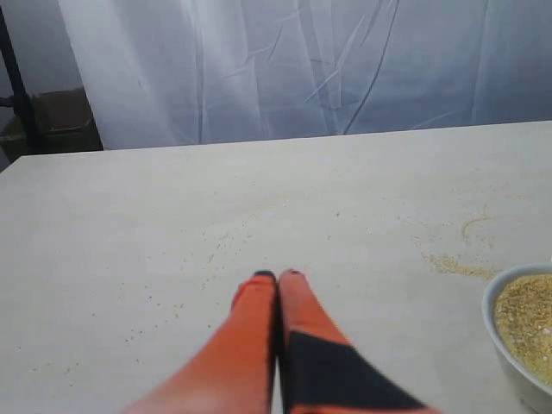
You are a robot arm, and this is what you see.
Comparing the spot at pixel (x=428, y=253) with the spot at pixel (x=30, y=218), the nearer to the camera is the spot at pixel (x=428, y=253).
Measured point to point, the spot at pixel (x=364, y=245) and the grain @ (x=528, y=322) are 17 centimeters apart.
Relative to the camera, the grain @ (x=528, y=322) sits at a depth of 29 centimeters.
The distance between the lens and the spot at pixel (x=367, y=199) is 51 centimeters.
Comparing how far the spot at pixel (x=279, y=335) and the spot at pixel (x=490, y=97) are from the camera, the farther is the spot at pixel (x=490, y=97).
